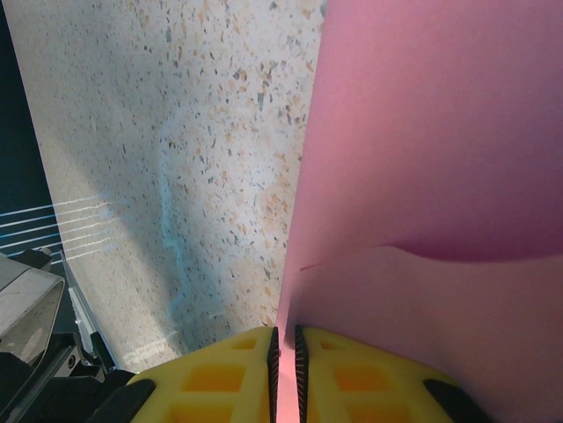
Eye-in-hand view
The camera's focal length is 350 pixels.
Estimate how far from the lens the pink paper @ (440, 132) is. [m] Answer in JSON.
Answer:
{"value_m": 0.054}
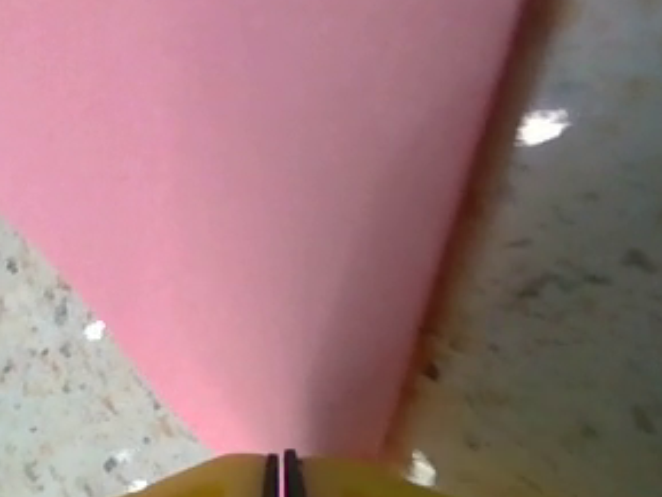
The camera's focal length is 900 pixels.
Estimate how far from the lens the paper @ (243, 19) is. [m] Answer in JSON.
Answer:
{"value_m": 0.086}
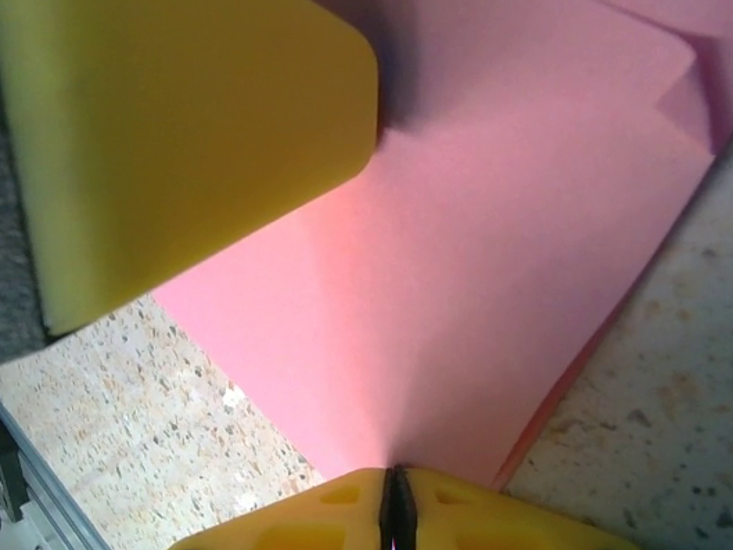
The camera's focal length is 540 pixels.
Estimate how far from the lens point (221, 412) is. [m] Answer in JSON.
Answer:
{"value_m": 0.131}
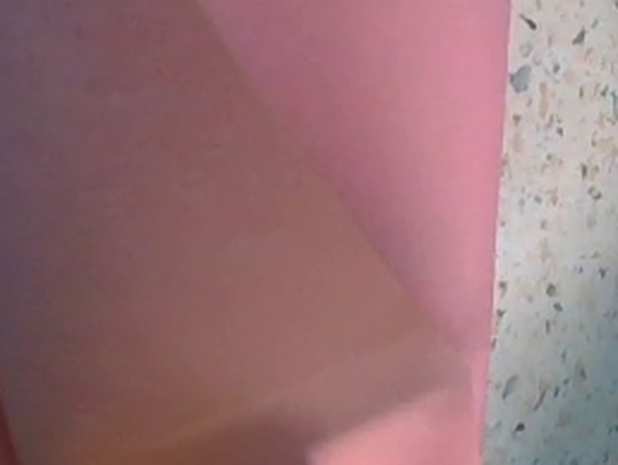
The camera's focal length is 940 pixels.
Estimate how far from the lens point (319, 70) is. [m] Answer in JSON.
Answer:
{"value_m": 0.087}
